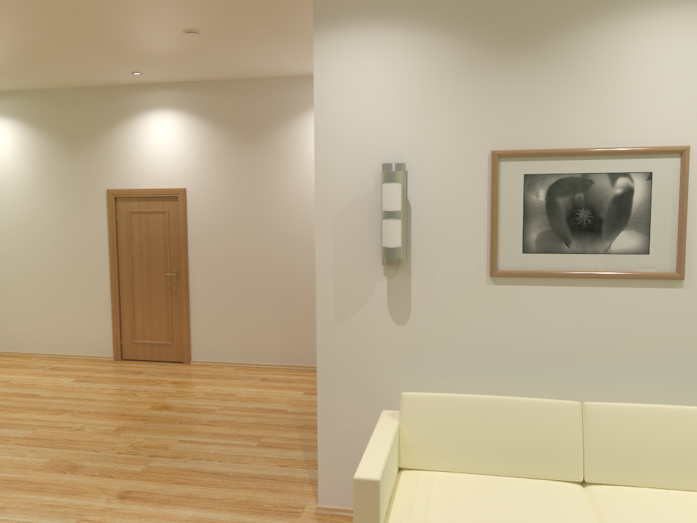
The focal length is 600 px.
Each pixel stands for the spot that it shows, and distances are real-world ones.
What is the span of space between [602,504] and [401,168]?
1.96m

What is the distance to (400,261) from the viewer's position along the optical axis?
11.3 ft

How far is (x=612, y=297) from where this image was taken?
327 centimetres

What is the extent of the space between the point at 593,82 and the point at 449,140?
31.6 inches

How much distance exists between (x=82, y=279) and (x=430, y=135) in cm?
566

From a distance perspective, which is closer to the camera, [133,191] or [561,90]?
[561,90]

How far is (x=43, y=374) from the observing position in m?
6.89

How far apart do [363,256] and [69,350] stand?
18.4 ft

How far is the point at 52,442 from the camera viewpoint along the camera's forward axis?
487 cm

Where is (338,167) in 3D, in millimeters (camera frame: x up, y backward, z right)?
(548, -3506, -57)

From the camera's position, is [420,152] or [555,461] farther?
[420,152]

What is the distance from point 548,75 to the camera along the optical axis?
3236mm

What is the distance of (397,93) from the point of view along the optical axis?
11.2 feet

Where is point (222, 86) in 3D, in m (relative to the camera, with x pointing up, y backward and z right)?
(2.01, -6.94, -1.45)

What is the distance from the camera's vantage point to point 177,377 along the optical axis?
674 cm

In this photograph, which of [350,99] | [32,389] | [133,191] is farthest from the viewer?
[133,191]

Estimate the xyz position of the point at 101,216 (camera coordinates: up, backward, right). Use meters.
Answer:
(0.55, -7.39, -3.03)

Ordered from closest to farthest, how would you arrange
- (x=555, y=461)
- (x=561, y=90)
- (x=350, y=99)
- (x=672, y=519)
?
(x=672, y=519), (x=555, y=461), (x=561, y=90), (x=350, y=99)

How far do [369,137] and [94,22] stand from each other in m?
2.79

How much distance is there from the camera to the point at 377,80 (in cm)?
342

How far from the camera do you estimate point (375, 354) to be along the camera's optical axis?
3.56m

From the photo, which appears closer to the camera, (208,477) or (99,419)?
(208,477)

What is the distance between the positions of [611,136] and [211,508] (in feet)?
10.5
